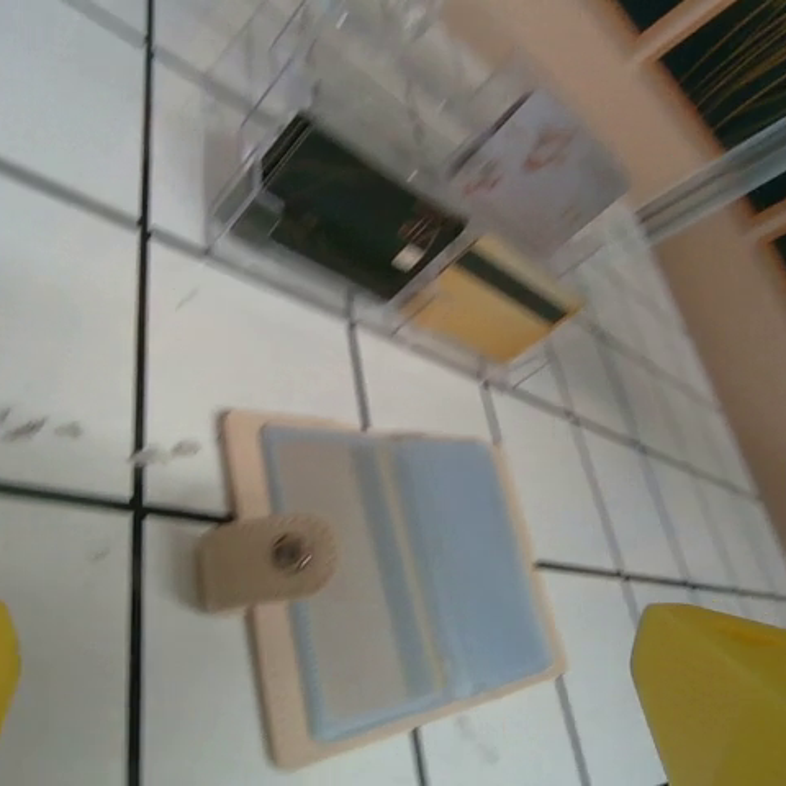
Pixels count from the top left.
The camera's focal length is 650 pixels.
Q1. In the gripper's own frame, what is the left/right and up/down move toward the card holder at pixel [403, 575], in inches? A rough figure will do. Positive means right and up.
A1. [+1, -3]

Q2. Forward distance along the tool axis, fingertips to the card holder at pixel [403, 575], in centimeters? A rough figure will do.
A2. 11

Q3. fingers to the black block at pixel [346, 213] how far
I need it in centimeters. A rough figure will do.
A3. 19

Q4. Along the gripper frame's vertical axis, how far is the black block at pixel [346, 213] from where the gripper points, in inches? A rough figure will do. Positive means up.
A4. +1

